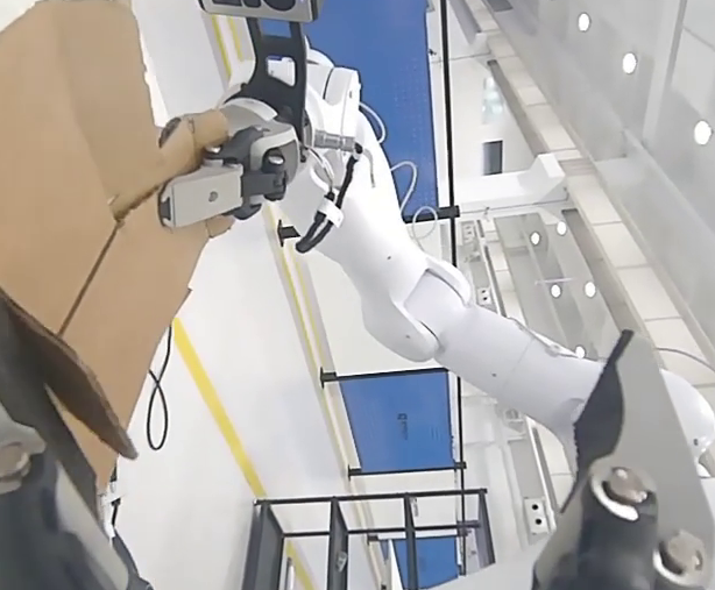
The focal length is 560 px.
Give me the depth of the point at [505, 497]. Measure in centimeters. 510.9 centimeters or so.
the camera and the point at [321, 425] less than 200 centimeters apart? no
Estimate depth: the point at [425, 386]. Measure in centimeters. Depth: 412.8 centimeters.
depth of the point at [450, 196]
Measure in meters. 3.612 meters.
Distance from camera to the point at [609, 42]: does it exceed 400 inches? no
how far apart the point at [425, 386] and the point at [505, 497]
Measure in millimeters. My estimate is 1759 millimeters.
